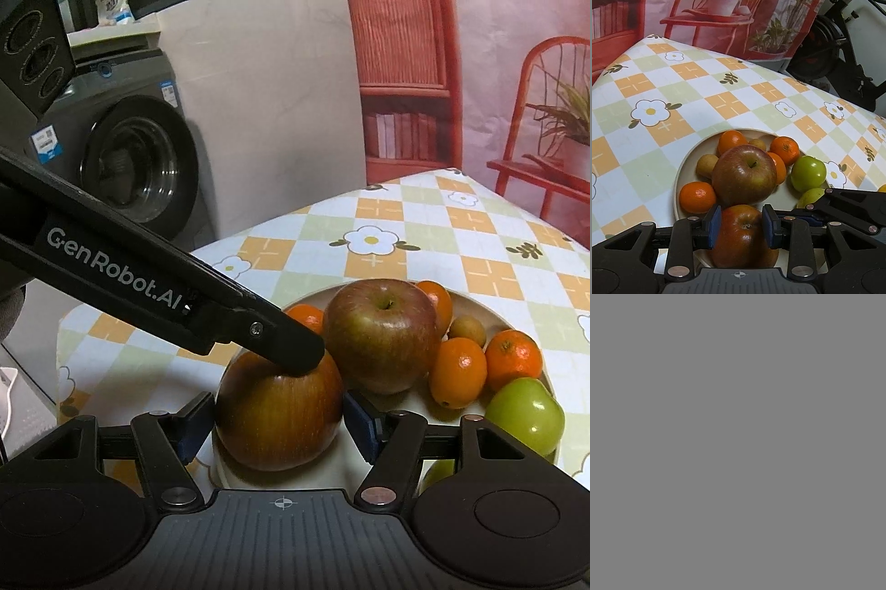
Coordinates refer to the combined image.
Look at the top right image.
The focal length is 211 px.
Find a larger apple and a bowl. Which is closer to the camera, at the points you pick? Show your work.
Larger apple: at (744, 175), depth ~ 18.5 cm
Bowl: at (684, 166), depth ~ 21.4 cm
Comparison: 18.5 < 21.4
Closer: larger apple
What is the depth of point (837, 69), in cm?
121.1
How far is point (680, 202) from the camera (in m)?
0.19
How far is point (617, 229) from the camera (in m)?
0.18
